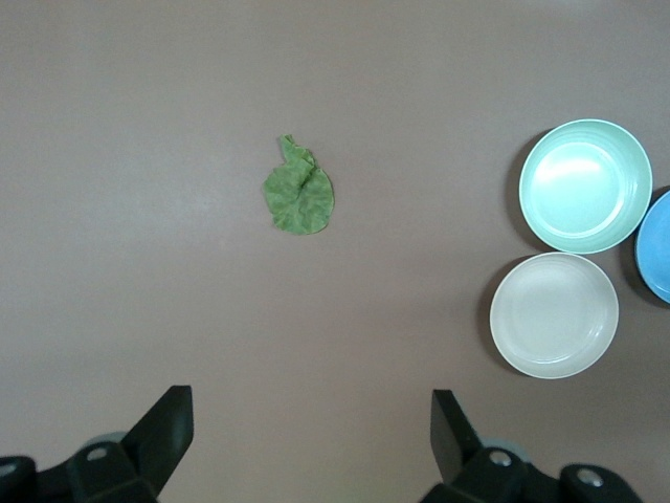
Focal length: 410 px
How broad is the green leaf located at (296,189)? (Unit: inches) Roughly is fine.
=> Somewhere near 4 in.
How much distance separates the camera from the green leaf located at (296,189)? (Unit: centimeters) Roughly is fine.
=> Its depth is about 61 cm.
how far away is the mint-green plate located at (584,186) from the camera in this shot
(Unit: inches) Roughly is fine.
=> Roughly 24 in.
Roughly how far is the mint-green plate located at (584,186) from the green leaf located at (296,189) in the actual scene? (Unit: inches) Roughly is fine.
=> About 17 in.
